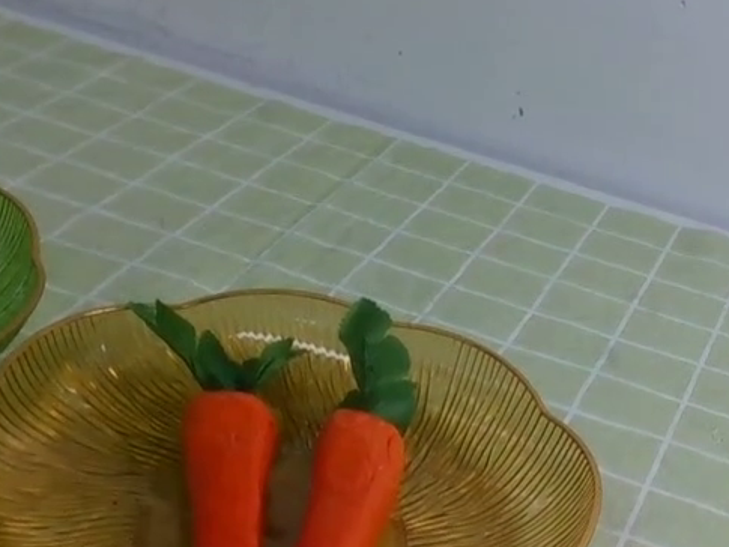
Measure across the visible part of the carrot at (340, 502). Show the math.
Physical span ≈ 3.3 cm
Opposite edges: (310, 496), (392, 515)
Apparent span = √((392 - 310)² + (515 - 496)²) = 84 px
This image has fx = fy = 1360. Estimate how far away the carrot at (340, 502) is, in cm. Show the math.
Distance from the camera = focal length · physical span / apparent span = 1360 · 3.3 / 84 = 53.4 cm
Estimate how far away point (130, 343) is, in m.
0.583
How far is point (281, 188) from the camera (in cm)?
81.3
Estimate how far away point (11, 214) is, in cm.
64.1
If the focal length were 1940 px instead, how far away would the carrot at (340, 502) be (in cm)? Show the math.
Distance from the camera = focal length · physical span / apparent span = 1940 · 3.3 / 84 = 76.2 cm
